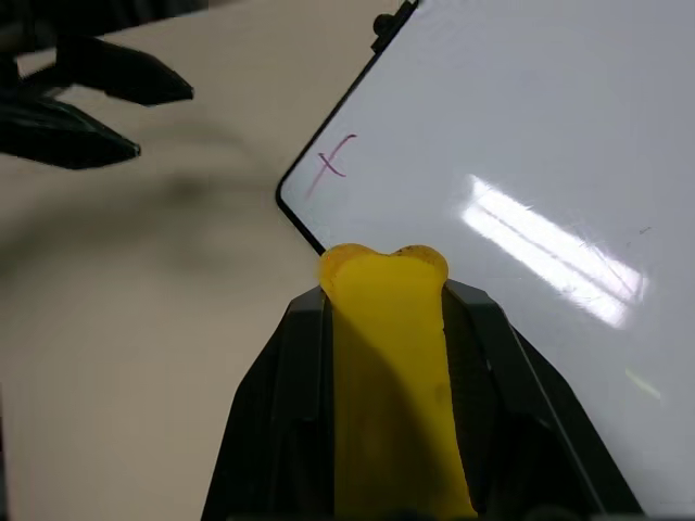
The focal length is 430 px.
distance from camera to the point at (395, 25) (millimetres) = 229
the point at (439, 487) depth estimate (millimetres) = 82
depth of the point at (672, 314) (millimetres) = 128
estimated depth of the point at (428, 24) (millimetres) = 214
